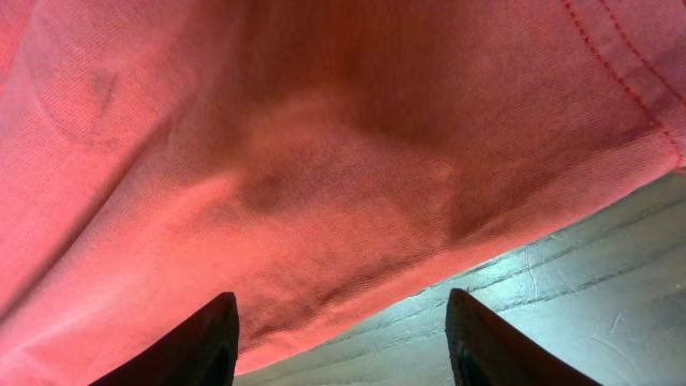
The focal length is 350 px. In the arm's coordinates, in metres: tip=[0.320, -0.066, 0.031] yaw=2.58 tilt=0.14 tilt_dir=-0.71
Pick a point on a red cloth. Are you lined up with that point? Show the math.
Red cloth: pixel (294, 153)
Spot straight below the gripper: (354, 245)
Gap right in the image ≈ -0.021 m
Gap up in the image ≈ 0.034 m
Image right, in the arm's axes = (cos(yaw), sin(yaw)) = (cos(2.58), sin(2.58)) = (-0.846, 0.533)
Image up, in the arm's axes = (-sin(yaw), cos(yaw)) = (-0.533, -0.846)
Move = gap right · image right + gap up · image up = -0.021 · (-0.846, 0.533) + 0.034 · (-0.533, -0.846) = (0.000, -0.040) m
New position = tip + move = (0.320, -0.066) + (0.000, -0.040) = (0.320, -0.106) m
Length of the move = √(0.000² + (-0.040)²) = 0.040 m
Lined up (within 0.02 m)? 0.040 ≥ 0.02, so no
